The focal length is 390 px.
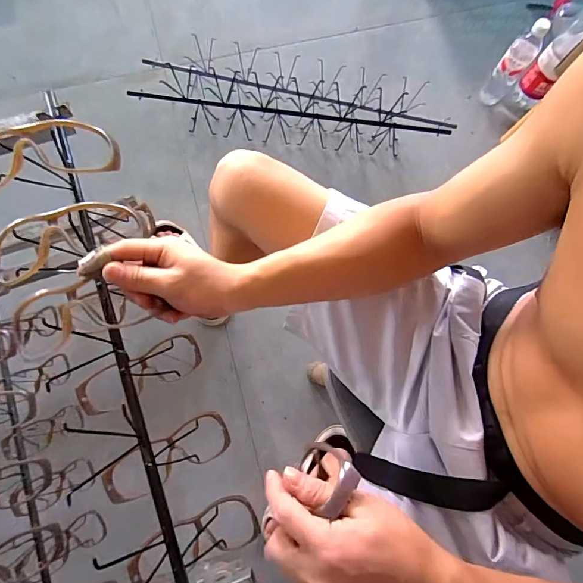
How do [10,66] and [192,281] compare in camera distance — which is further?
[10,66]

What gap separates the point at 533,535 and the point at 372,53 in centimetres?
112.9

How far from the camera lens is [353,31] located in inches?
41.15

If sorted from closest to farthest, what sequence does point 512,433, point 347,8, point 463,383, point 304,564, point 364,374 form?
point 304,564
point 512,433
point 463,383
point 364,374
point 347,8

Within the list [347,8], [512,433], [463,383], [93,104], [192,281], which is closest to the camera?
[192,281]

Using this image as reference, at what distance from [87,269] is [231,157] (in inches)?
8.12

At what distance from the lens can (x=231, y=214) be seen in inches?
17.46

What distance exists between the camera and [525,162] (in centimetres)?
26.9

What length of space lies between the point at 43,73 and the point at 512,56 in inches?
46.55

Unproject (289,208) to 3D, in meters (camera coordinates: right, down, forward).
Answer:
(-0.003, -0.093, 0.439)

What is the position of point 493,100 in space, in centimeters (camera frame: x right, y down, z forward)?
(52.2, -49.2, 102.1)

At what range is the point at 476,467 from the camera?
0.384 m

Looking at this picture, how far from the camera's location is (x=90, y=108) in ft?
3.034

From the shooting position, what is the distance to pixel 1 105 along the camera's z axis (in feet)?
2.899

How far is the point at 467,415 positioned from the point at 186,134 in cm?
84.2

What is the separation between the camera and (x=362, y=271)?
1.256 ft

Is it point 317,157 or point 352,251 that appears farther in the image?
point 317,157

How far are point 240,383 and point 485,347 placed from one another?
1.678 ft

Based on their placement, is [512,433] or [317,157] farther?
[317,157]

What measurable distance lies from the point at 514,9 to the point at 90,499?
5.203 feet

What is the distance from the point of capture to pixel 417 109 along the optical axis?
90.3cm

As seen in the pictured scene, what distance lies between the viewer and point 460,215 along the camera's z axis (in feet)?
1.053

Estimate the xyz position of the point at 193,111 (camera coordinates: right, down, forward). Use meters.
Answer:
(-0.227, -0.415, 0.890)
